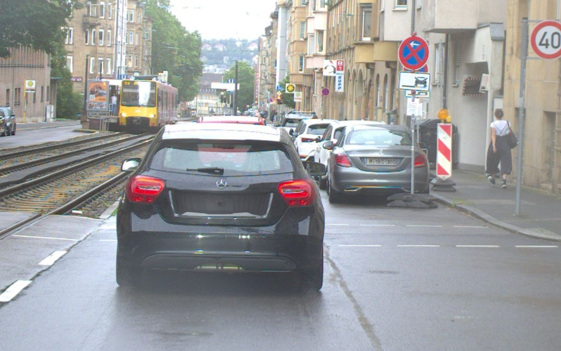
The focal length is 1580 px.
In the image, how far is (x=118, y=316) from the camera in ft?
38.1

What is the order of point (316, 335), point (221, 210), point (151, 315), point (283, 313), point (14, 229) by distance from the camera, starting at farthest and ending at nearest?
point (14, 229)
point (221, 210)
point (283, 313)
point (151, 315)
point (316, 335)

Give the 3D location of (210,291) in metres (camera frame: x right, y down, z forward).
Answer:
(-0.57, 0.93, 12.89)

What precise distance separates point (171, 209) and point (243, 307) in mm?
984

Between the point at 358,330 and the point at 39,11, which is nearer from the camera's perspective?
the point at 358,330

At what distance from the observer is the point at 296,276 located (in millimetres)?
12897

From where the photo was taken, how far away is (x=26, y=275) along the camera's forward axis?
564 inches

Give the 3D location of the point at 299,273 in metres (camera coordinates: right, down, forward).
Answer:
(0.15, 0.79, 12.91)

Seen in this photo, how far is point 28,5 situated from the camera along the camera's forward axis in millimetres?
63651

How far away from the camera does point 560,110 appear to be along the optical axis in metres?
32.9

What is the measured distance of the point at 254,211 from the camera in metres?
12.8

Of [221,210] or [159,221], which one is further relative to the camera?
[221,210]

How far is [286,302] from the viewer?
12.8m

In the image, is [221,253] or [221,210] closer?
[221,253]

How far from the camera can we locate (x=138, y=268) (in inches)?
502

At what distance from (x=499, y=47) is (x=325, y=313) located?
3005 cm

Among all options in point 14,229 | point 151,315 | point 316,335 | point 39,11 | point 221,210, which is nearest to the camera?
point 316,335

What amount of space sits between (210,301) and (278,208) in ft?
3.01

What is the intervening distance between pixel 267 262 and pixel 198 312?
674mm

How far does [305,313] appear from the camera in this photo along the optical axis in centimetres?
1250

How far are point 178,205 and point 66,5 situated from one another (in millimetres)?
54293

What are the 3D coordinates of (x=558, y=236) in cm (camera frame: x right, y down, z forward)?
(351, 76, 1996)

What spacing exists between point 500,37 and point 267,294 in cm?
2941
